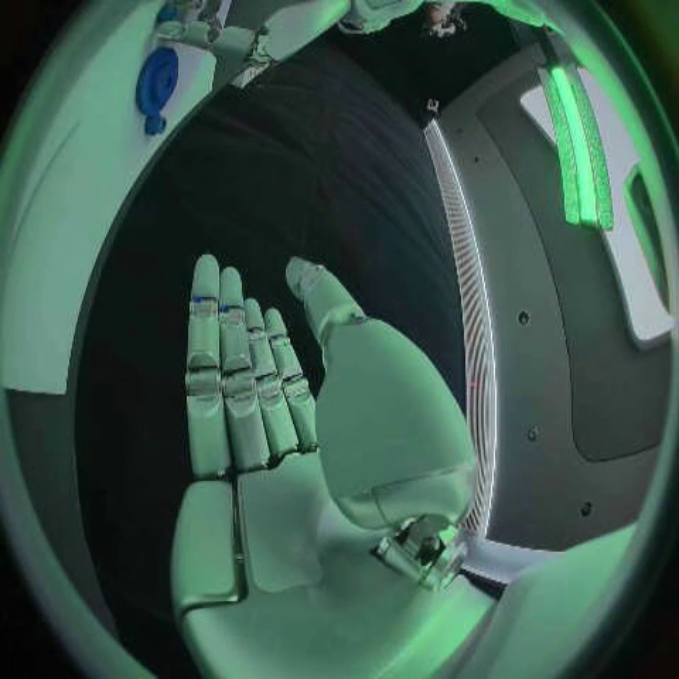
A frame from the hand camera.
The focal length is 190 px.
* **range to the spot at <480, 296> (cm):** 139.4
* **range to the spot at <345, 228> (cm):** 82.4
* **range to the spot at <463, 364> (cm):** 131.9
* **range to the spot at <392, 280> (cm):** 97.3
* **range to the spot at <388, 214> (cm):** 105.4
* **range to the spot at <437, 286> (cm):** 128.5
